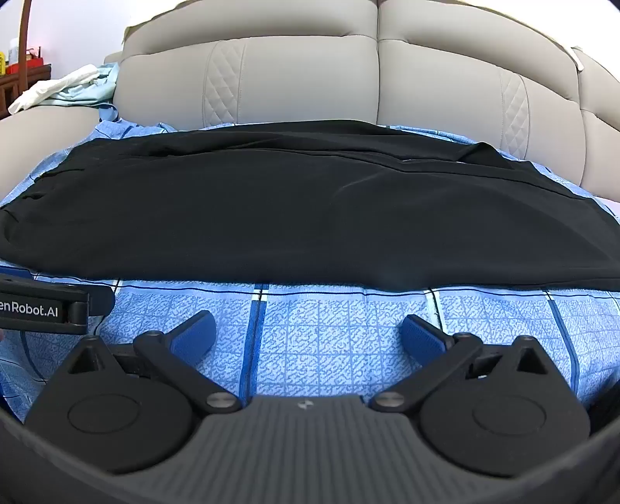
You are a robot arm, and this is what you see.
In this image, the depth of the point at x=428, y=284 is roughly 17.0cm.
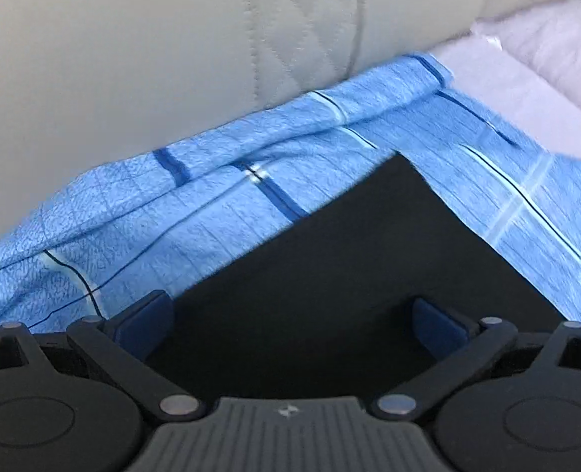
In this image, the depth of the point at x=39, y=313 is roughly 13.1cm.
